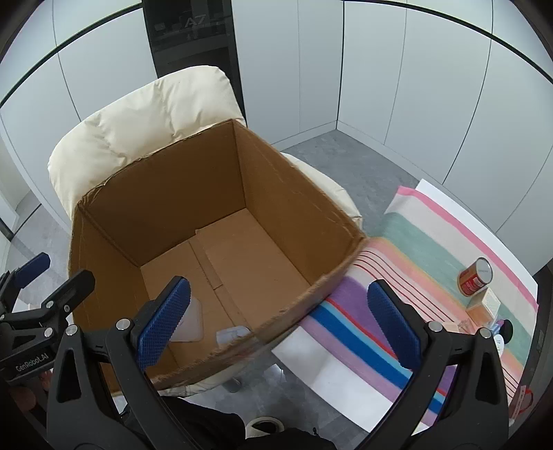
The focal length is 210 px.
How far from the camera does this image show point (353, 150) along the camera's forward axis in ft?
4.362

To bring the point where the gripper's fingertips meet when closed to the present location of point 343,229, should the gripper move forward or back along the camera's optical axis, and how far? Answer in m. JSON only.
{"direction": "forward", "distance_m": 0.079}

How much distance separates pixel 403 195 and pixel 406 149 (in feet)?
2.946

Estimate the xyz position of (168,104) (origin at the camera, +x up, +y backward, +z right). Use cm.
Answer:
(27.8, -41.6, -26.7)

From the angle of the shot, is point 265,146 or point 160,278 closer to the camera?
point 265,146

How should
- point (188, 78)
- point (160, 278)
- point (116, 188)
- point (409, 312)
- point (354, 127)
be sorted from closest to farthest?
1. point (409, 312)
2. point (116, 188)
3. point (160, 278)
4. point (188, 78)
5. point (354, 127)

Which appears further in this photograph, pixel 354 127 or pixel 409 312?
pixel 354 127

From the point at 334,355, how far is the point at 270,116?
117.3cm

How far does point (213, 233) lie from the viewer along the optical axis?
431mm

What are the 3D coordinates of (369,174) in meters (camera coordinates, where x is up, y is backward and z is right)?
(0.264, -1.177, 0.549)

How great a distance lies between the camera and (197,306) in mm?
322

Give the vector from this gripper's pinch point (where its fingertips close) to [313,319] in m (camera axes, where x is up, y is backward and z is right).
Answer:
(-0.113, -0.159, 0.052)

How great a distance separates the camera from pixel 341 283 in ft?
1.056

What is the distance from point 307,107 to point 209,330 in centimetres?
131.8

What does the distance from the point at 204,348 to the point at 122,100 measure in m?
0.563

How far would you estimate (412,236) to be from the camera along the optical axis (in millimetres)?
367

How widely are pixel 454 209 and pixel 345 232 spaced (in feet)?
1.410

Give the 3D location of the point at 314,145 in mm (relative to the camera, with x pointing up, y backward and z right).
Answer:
(491, -1376, 248)

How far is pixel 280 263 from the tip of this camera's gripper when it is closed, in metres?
0.274

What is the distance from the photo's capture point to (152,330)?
0.213 ft

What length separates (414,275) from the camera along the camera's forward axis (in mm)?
316

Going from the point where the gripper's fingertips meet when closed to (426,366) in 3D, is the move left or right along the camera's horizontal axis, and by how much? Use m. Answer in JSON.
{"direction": "right", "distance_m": 0.046}

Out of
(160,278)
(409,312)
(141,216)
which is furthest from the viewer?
(160,278)

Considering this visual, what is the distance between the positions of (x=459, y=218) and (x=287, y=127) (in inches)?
43.42

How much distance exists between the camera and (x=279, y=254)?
1.348 ft

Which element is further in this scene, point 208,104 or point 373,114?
point 373,114

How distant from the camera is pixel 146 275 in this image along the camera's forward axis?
376mm
